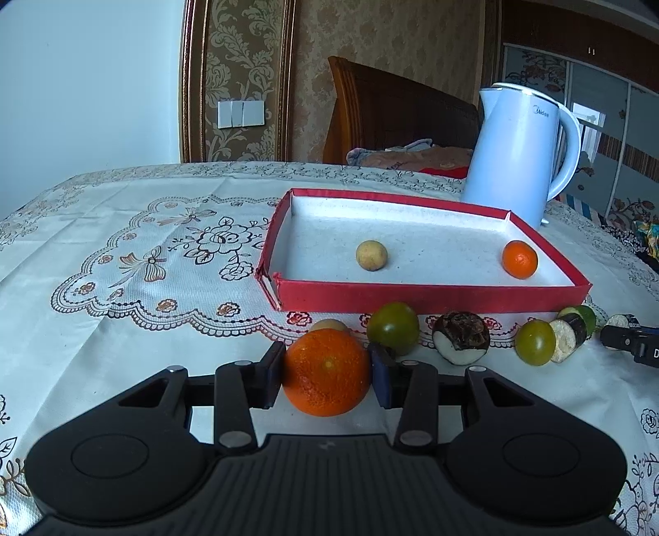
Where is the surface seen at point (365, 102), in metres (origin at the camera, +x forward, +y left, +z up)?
(1.169, -0.169, 0.735)

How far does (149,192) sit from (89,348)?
35.4cm

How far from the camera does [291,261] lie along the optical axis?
282 millimetres

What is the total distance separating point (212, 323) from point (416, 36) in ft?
6.322

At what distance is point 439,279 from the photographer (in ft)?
0.901

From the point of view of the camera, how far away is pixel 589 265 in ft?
1.133

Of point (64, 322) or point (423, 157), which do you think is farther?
point (423, 157)

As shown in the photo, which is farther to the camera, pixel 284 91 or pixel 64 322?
pixel 284 91

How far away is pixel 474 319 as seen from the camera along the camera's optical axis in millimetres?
195

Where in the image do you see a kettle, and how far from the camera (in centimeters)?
(515, 157), 37.1 centimeters

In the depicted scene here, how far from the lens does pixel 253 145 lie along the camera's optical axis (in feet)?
3.194

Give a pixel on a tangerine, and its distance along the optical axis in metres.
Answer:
[326,373], 0.123 metres

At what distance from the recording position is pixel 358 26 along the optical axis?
41.88 inches

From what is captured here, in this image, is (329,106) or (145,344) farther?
(329,106)

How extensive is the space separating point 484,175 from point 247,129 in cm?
79.3

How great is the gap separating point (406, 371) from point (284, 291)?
118 millimetres

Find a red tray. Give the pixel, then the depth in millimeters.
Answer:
[433,295], 213 millimeters

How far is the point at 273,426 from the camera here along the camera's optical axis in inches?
5.68

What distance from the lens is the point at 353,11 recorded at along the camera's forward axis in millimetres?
1002

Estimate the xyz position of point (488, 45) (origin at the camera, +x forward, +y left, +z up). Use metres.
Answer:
(1.939, -1.490, 2.098)

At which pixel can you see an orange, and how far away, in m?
(520,259), 0.272 m
